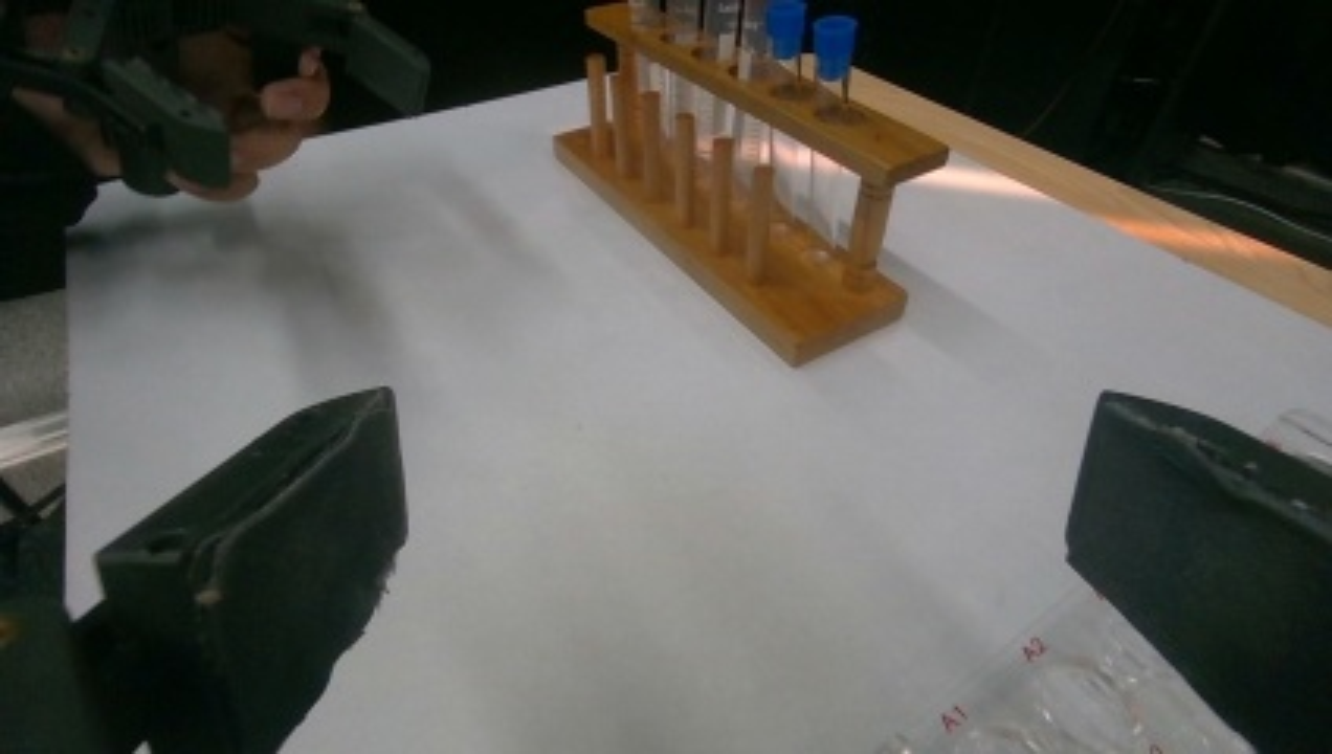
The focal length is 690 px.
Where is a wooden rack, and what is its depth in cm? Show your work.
Location: (812, 300)
Edges: (695, 278), (778, 84)
Size in the image = √((778 − 695)² + (278 − 84)²) = 211 px
Actual size ≈ 9.5 cm
Depth = focal length × actual size ÷ size in the image = 690 × 9.5 ÷ 211 = 31.1 cm
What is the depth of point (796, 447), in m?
0.27
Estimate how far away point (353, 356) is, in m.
0.30
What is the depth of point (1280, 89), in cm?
162.9
